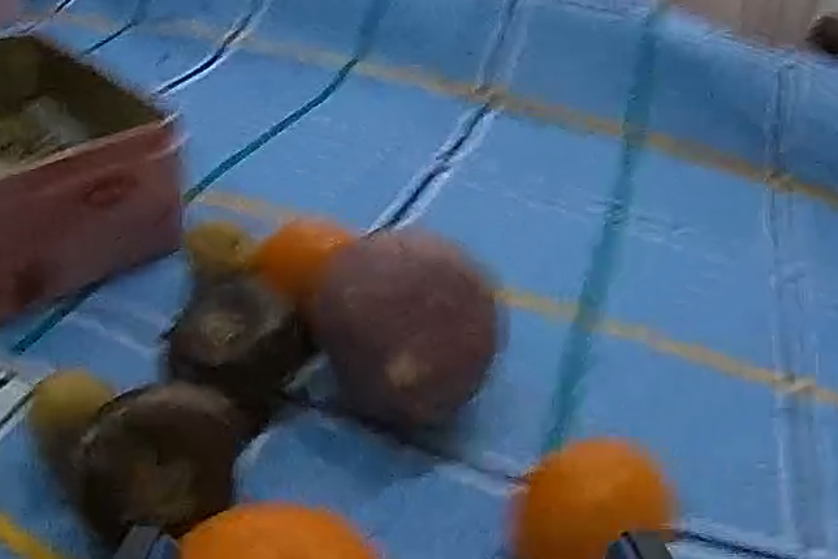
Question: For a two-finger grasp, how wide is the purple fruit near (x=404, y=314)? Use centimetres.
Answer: 4.4

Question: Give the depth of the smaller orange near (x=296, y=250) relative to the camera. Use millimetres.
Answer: 230

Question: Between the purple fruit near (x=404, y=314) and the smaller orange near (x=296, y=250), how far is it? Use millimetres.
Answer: 54

